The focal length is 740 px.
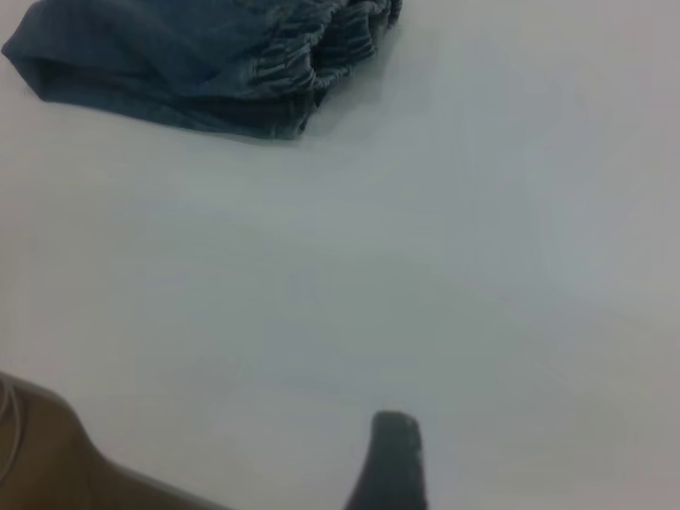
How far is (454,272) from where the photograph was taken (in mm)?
487

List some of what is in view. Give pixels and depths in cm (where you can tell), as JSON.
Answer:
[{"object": "pants", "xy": [195, 39], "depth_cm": 54.7}, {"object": "thin cable", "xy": [17, 429]}]

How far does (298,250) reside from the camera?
497 millimetres

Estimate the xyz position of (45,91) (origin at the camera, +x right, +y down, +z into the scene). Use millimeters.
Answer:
(-230, -127, 583)

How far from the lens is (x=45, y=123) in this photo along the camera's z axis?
57.1 centimetres

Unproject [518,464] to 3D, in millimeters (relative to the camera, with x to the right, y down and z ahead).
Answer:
(100, 117, 415)

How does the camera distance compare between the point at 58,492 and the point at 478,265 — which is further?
the point at 58,492

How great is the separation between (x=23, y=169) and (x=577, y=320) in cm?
40.1

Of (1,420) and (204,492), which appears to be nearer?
(204,492)

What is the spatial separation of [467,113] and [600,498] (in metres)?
0.292

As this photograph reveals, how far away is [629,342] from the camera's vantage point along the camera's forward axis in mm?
457

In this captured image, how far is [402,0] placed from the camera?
644mm

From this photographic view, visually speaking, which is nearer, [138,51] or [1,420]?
[138,51]

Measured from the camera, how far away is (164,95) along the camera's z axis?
55.6cm

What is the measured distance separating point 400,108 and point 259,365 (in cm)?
23.7

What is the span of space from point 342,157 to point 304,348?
0.519 ft

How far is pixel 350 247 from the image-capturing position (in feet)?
1.632

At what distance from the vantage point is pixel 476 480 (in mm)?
411
